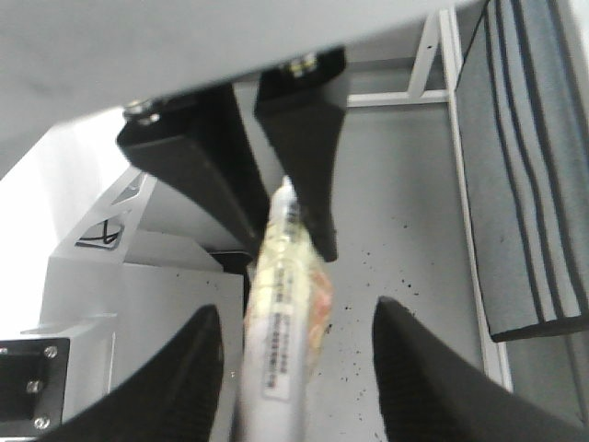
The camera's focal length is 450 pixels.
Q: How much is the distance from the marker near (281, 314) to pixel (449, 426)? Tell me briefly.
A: I'd say 4.7 cm.
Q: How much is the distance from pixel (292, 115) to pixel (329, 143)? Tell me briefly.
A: I'd say 1.4 cm.
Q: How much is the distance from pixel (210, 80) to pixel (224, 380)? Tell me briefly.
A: I'd say 81.1 cm.
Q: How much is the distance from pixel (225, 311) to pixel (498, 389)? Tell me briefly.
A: I'd say 79.5 cm.
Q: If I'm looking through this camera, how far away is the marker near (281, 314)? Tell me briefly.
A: Estimated at 10.5 cm.
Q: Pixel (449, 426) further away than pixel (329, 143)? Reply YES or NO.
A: NO
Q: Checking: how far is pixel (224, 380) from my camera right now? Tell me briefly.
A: Roughly 80.8 cm.
